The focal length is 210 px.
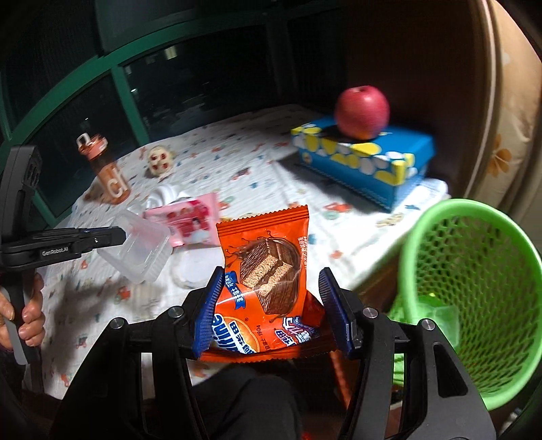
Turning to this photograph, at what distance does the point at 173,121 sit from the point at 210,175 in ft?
1.333

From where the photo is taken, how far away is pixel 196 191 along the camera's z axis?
1.441ft

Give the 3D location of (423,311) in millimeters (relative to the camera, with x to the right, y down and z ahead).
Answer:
(307, 191, 312)

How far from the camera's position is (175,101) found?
63.3 cm

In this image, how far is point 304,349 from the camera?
8.9cm

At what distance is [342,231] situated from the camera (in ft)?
0.898

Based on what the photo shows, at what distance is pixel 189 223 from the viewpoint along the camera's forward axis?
0.283 metres

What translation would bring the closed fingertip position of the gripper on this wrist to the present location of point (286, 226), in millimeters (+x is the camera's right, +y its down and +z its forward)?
(7, -32, 3)

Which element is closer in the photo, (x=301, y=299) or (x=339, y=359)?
(x=301, y=299)

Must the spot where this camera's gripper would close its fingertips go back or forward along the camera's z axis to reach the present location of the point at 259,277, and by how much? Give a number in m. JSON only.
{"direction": "back", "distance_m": 0.019}

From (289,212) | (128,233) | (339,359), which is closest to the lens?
(289,212)

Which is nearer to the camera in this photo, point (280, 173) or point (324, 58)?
point (280, 173)

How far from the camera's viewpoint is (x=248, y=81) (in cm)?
70.9

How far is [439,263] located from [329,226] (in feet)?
0.693

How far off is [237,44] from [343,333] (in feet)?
2.957

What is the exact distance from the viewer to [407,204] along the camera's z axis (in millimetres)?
278

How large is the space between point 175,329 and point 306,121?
690 mm

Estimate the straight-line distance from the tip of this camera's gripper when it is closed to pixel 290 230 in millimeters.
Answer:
31

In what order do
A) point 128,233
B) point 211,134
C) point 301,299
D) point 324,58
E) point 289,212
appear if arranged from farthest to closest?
point 211,134, point 324,58, point 128,233, point 289,212, point 301,299

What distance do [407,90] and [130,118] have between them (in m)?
0.826

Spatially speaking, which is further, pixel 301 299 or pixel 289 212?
pixel 289 212

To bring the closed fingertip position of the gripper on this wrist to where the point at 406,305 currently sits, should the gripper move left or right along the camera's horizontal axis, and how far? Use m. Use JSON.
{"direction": "right", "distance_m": 0.110}

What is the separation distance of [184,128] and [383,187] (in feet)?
2.430

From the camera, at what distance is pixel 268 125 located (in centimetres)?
67.2

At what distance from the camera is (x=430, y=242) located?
22.9 cm

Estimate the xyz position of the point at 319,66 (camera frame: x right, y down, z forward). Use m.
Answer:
(0.167, -0.550, 0.593)

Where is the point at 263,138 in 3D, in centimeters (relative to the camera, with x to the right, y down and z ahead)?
(-2.7, -23.2, 57.9)
